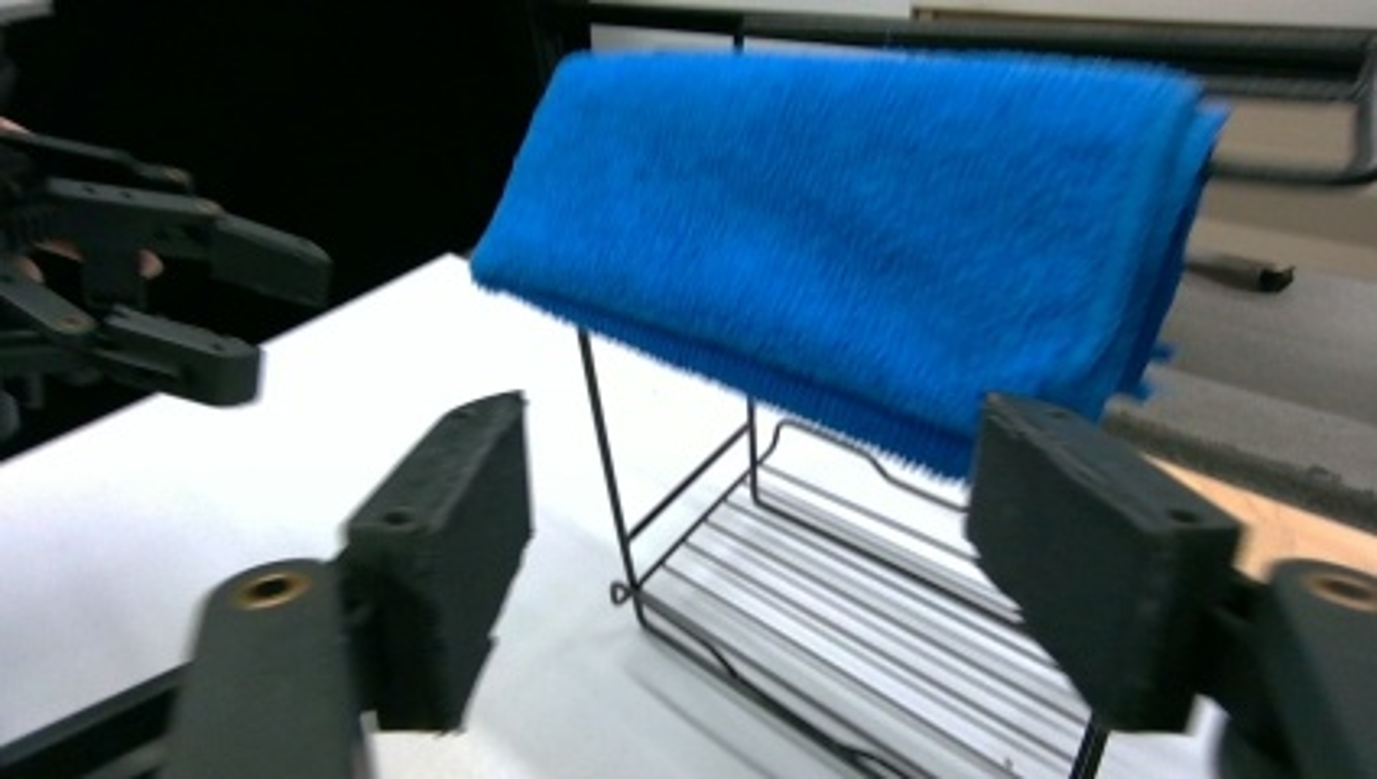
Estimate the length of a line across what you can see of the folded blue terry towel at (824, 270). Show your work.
Real span ~ 7.3 cm
Endpoints: (784, 406), (889, 55)
Span in the image = sqrt((889 - 784)**2 + (406 - 55)**2) = 366 px
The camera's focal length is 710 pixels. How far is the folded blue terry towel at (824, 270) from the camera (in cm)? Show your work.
Distance = focal length * real span / span in the image = 710 * 7.3 / 366 = 14.2 cm
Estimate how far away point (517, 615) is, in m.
0.374
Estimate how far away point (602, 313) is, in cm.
18.0
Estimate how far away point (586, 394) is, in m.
0.523
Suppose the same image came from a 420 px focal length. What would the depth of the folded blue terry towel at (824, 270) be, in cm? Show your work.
Distance = focal length * real span / span in the image = 420 * 7.3 / 366 = 8.4 cm
